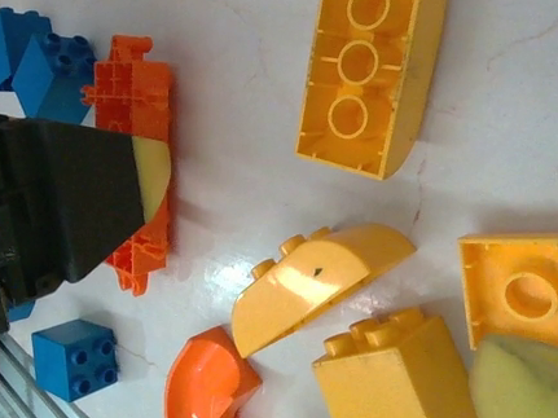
Someone facing the camera is told to glance toward the long orange plastic brick at (128, 96). With 12 o'clock straight ahead, should they glance nearer 3 o'clock or 9 o'clock? Answer: 3 o'clock
Going to the long orange plastic brick at (128, 96) after the curved yellow brick at (326, 265), would the gripper head right or left? Answer: left
